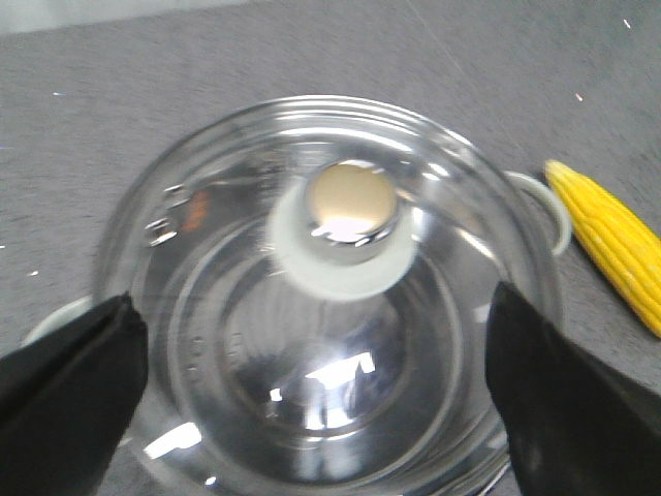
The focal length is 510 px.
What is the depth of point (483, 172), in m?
0.296
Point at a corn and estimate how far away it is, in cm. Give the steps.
Position in the image: (623, 247)
Opposite edges: (592, 258), (639, 220)
Size in the image = √((639 − 592)² + (258 − 220)²) = 60 px
Physical size ≈ 4.7 cm
Depth = focal length × physical size ÷ size in the image = 510 × 4.7 ÷ 60 = 40.0 cm
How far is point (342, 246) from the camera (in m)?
0.206
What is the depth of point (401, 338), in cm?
33.6
